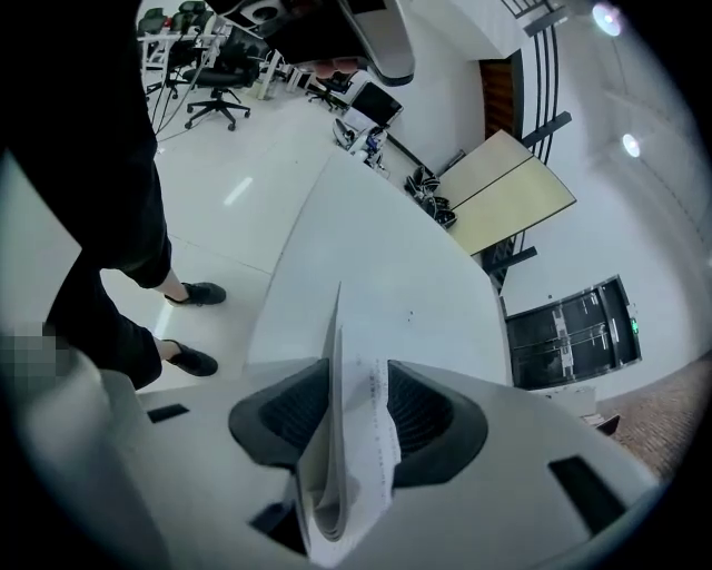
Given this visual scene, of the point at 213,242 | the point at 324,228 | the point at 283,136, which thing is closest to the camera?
the point at 324,228

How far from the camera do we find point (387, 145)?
9.628 feet

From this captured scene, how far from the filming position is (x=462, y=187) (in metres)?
2.224

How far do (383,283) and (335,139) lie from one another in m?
2.392

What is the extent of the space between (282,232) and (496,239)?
2.294 metres

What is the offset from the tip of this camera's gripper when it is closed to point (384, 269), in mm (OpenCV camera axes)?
(40, -65, 88)

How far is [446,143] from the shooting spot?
2.968 metres

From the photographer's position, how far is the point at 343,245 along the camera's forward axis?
0.172 metres

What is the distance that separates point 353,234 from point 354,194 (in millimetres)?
71

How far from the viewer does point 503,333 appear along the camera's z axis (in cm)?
324.6

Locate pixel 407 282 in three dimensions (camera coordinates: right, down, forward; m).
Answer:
(0.067, 0.003, 0.211)

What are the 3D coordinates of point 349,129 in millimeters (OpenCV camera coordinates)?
(-79, -1983, 1768)

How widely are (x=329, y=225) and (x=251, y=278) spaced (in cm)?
82.4

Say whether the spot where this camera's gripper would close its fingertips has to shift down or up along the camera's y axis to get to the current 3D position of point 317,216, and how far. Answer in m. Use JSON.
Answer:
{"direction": "up", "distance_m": 0.120}

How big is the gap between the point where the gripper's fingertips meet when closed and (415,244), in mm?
214

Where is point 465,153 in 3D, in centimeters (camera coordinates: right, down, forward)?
(266.7, -309.0, 305.1)

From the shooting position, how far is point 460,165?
7.557 feet

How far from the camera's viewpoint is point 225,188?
2.821 feet

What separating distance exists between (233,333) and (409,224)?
844 mm

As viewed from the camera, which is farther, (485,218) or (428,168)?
(428,168)

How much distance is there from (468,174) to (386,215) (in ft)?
10.074

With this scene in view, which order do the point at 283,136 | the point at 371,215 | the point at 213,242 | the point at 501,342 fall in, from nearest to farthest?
the point at 371,215 → the point at 501,342 → the point at 213,242 → the point at 283,136

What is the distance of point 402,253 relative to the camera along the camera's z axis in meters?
0.227

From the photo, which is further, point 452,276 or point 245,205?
point 245,205

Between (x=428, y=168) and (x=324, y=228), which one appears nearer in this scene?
(x=324, y=228)

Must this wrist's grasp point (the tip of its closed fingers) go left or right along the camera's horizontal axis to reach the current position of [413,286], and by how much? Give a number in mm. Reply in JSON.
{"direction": "right", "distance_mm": 83}

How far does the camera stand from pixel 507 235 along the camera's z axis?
5.073ft
